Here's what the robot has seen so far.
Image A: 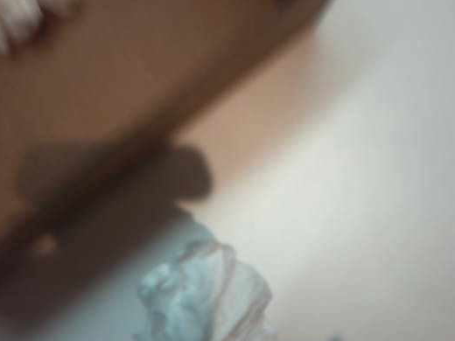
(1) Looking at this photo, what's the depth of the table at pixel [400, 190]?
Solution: The depth is 17.9 centimetres.
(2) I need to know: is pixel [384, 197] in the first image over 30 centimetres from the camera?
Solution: no
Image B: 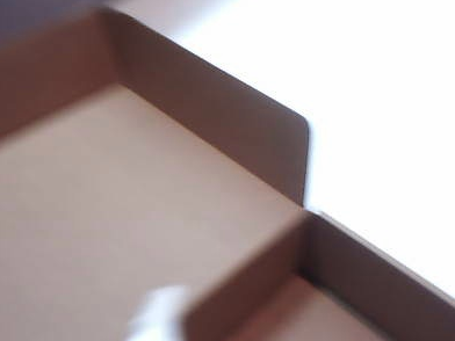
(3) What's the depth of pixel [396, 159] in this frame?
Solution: 43.5 centimetres or so.
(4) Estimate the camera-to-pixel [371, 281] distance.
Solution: Roughly 30.8 centimetres from the viewpoint.
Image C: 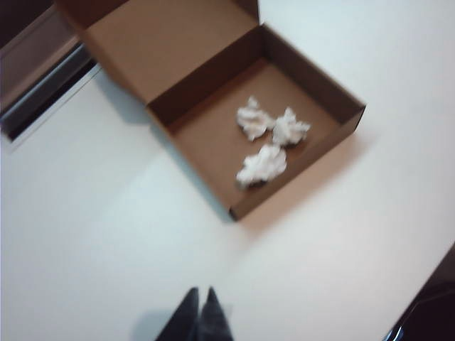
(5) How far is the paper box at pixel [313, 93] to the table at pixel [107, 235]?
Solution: Just about 34.1 centimetres.
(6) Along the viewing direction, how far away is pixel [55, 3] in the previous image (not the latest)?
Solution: 53.4 centimetres.
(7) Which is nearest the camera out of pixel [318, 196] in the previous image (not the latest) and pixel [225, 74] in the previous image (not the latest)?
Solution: I'd say pixel [225, 74] in the previous image (not the latest).
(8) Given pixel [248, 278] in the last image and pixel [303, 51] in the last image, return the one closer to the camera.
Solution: Pixel [248, 278] in the last image sits closer.
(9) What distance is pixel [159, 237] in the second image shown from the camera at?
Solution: About 30.4 centimetres from the camera.
